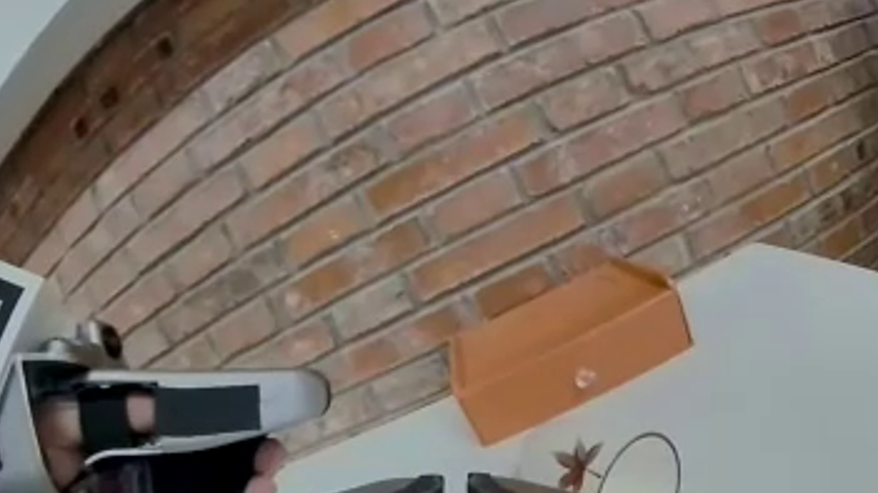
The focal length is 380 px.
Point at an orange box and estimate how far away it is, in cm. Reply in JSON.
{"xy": [574, 356], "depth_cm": 35.0}
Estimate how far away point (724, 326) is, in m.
0.346
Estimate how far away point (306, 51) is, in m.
0.408
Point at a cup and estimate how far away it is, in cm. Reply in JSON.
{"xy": [611, 466], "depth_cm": 19.5}
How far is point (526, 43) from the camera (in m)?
0.407
